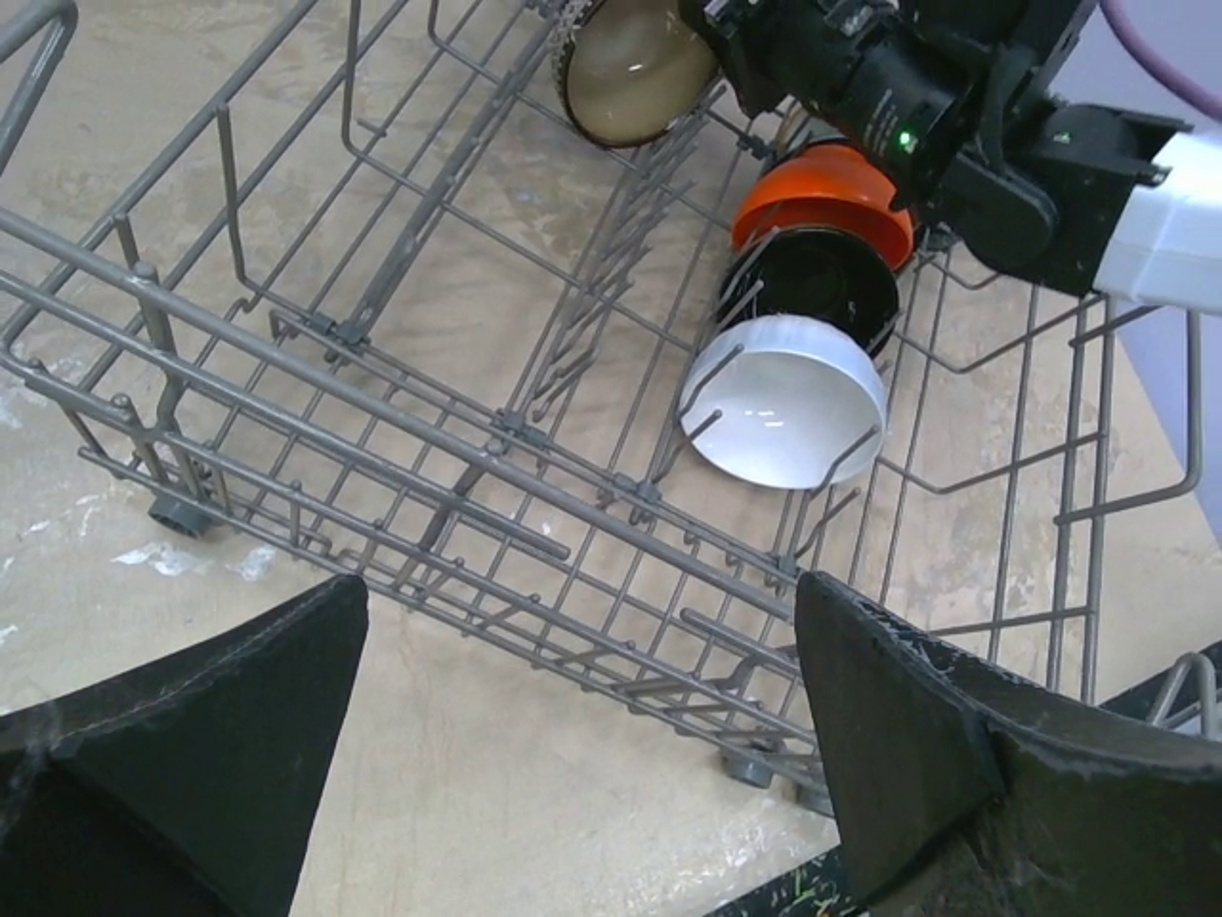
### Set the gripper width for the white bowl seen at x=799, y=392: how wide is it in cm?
The span of the white bowl seen at x=799, y=392 from edge to edge is 11.6 centimetres.

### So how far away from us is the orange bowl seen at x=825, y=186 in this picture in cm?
The orange bowl seen at x=825, y=186 has a depth from the camera of 43.8 centimetres.

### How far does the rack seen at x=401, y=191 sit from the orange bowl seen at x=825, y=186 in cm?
Taking depth into account, the orange bowl seen at x=825, y=186 and the rack seen at x=401, y=191 are 26.6 centimetres apart.

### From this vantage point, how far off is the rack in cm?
Relative to the camera, the rack sits at a depth of 47.7 centimetres.

